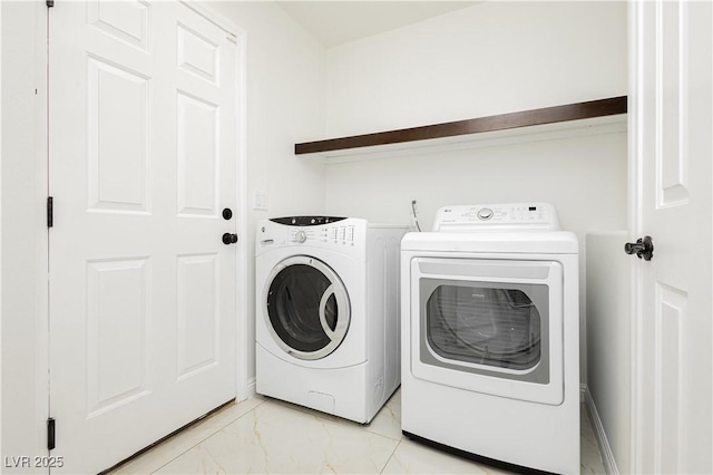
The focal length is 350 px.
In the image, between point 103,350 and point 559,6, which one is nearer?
point 103,350

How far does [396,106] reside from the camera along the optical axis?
2.42 metres

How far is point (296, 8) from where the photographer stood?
7.18 feet

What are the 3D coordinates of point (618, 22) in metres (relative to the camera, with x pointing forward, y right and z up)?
(1.83, 1.38, 1.13)

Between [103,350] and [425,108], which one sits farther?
[425,108]

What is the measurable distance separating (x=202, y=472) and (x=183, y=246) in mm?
913

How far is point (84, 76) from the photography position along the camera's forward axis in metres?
1.24

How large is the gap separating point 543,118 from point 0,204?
2.07 m

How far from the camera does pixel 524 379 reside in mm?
1289

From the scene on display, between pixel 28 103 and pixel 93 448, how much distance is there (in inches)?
47.4

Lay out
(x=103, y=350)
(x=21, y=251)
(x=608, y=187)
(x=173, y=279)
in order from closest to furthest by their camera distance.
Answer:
(x=21, y=251), (x=103, y=350), (x=173, y=279), (x=608, y=187)

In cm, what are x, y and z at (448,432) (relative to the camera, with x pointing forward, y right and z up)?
(142, 37, -79)

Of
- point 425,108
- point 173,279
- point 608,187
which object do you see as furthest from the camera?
point 425,108

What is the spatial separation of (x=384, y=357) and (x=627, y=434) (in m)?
1.02

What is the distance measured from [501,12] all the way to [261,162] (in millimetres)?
1701

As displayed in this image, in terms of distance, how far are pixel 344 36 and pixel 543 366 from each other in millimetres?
2419

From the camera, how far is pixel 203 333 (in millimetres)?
1696

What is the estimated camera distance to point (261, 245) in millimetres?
1879

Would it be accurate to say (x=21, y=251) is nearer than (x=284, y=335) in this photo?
Yes

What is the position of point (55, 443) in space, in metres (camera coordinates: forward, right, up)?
(1.17, -1.01, -0.69)

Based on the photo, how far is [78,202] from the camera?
1228 millimetres

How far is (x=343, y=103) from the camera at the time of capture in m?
2.62

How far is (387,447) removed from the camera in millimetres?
1490
